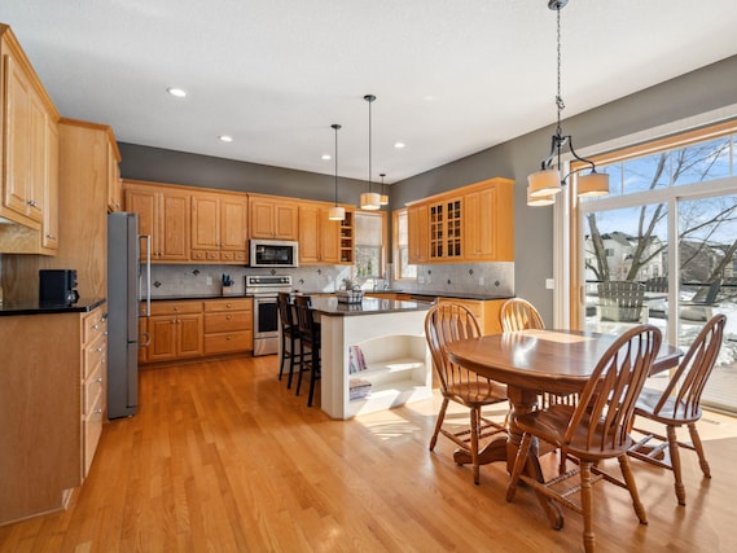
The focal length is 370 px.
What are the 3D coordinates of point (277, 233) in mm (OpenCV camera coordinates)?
(-1380, -657, 5797)

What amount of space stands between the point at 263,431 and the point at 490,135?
4.12 m

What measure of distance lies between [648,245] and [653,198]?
0.44 meters

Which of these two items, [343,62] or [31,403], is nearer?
[31,403]

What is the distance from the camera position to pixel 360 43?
2759mm

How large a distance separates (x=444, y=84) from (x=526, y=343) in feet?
7.89

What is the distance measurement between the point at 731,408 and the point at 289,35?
4585 millimetres

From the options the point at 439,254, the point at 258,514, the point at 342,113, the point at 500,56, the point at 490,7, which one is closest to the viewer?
the point at 258,514

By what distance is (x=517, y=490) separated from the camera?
2.04m

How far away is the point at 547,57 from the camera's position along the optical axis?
288 cm

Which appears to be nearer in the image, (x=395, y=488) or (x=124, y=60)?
(x=395, y=488)

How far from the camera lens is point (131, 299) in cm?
323

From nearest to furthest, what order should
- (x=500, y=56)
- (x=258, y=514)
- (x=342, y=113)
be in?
(x=258, y=514)
(x=500, y=56)
(x=342, y=113)

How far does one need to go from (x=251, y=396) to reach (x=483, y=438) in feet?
7.16

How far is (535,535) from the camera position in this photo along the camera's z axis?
5.50ft

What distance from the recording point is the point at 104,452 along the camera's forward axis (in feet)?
8.32

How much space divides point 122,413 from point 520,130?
4963 millimetres

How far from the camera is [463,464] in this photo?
2300mm

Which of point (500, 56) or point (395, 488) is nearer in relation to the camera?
point (395, 488)

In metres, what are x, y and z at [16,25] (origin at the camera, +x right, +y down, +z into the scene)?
(-2.37, -1.70, 2.61)

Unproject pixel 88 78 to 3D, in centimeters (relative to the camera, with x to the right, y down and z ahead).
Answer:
(-242, -172, 334)

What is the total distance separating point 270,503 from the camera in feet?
6.44

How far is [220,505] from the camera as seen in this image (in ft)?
6.40
